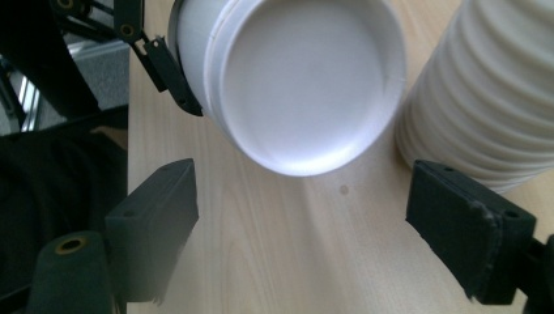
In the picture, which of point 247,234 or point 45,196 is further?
point 45,196

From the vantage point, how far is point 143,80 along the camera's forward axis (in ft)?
0.818

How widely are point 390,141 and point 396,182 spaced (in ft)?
0.102

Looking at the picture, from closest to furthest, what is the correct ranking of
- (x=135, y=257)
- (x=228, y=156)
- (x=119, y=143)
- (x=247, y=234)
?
(x=135, y=257), (x=247, y=234), (x=228, y=156), (x=119, y=143)

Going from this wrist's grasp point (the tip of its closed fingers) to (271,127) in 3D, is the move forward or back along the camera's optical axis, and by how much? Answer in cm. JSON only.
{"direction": "back", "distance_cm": 2.2}

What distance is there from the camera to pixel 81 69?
3.505 ft

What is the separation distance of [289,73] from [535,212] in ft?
0.635

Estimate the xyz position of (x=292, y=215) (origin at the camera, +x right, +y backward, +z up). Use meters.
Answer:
(0.010, -0.188, -0.039)

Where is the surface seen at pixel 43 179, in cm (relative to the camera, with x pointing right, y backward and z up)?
(-19.5, -23.6, -2.0)

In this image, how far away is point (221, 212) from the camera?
19.2 centimetres

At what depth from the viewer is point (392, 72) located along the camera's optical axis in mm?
93

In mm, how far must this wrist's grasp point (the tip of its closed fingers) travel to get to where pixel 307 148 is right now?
18

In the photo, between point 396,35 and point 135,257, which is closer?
point 135,257

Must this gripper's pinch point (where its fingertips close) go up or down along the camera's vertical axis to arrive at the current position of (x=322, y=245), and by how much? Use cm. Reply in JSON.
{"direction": "down", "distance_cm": 4.9}

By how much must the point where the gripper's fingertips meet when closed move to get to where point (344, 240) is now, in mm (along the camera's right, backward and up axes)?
(34, -66, -46)

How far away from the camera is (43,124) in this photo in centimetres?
92.9

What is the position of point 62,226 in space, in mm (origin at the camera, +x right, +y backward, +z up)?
(-170, -223, -56)

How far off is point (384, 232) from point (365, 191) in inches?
1.12

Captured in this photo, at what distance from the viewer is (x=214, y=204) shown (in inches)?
7.67

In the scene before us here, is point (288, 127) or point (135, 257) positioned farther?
point (288, 127)

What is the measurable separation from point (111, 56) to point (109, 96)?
0.622 feet

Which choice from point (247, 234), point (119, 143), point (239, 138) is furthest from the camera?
point (119, 143)

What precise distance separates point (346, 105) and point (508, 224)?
0.054 m

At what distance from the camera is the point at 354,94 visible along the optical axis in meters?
0.095

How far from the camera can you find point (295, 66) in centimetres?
8.5

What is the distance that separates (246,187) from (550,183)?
7.92 inches

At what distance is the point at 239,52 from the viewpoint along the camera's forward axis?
76 mm
